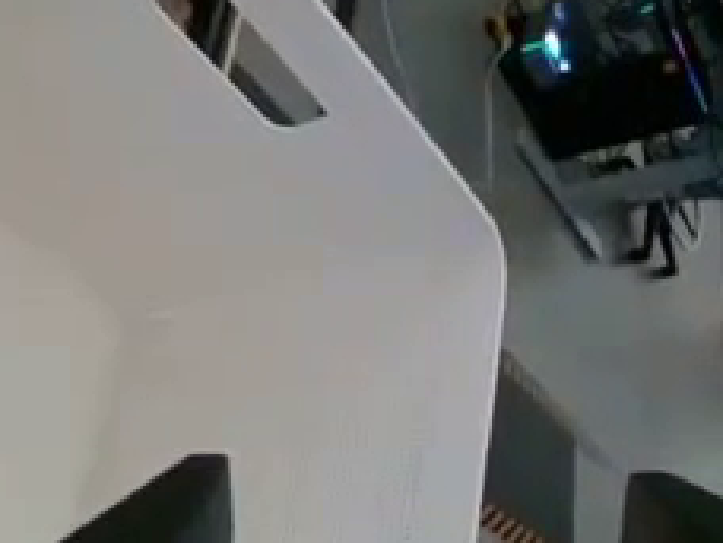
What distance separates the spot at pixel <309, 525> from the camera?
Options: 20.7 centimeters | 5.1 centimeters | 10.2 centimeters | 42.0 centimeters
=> 42.0 centimeters
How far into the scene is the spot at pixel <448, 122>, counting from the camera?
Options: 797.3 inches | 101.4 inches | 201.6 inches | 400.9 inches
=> 101.4 inches
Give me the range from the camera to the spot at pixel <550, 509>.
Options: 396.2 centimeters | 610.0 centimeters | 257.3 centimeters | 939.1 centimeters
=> 257.3 centimeters
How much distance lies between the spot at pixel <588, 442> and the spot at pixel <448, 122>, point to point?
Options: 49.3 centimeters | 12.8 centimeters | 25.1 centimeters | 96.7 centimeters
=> 96.7 centimeters
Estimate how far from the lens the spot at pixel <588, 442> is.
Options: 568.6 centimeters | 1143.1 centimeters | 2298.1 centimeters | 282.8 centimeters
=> 282.8 centimeters
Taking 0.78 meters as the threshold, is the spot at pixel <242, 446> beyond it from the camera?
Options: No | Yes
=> No
